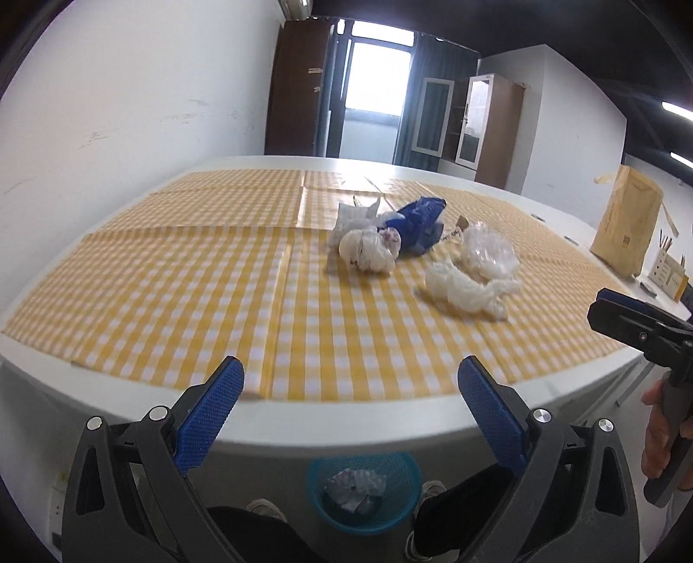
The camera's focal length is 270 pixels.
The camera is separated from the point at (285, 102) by 1920mm.
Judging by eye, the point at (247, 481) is 608mm from the camera.
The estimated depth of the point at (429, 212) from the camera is 330mm.
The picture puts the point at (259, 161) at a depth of 904mm.
